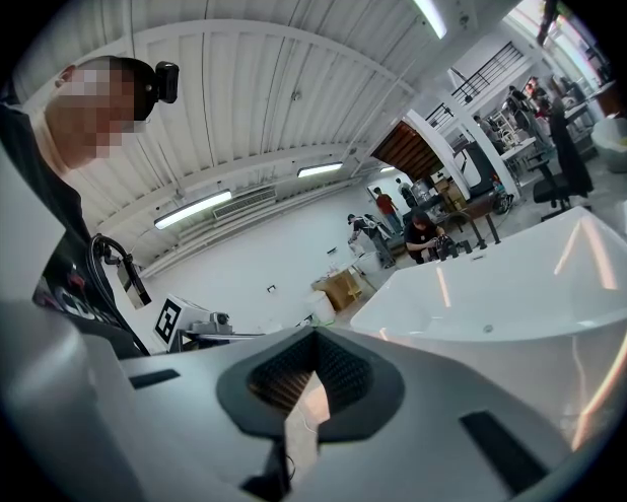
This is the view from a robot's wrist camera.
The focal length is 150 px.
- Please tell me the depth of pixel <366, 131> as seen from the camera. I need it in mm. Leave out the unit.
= 2744
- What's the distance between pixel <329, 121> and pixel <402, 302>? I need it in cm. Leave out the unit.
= 270.9
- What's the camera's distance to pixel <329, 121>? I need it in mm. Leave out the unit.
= 2027
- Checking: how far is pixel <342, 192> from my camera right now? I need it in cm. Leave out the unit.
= 446.5
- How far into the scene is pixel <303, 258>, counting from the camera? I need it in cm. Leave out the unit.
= 349.0
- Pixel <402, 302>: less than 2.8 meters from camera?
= Yes
